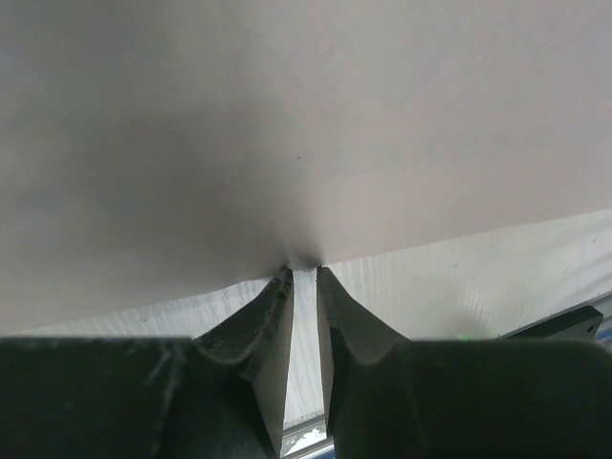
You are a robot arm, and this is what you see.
Give me the depth of pixel (x=116, y=259).
122 millimeters.
When you look at this photo, can you tell me which of the two, pixel (x=565, y=29) or pixel (x=68, y=145), is positioned farther away from the camera that took it?
Pixel (x=565, y=29).
Is it pixel (x=437, y=29) or pixel (x=562, y=277) that's closer to the camera?
Pixel (x=437, y=29).
Quick one: depth of pixel (x=280, y=400)?
97 millimeters.
